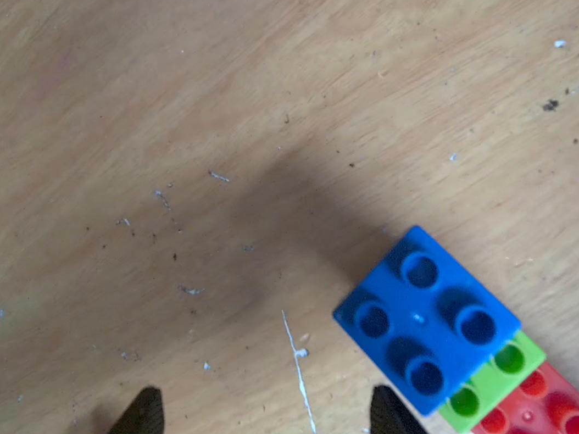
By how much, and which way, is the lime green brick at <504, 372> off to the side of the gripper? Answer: 6.6 centimetres to the right
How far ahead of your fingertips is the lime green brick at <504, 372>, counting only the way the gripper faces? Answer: about 0.6 centimetres
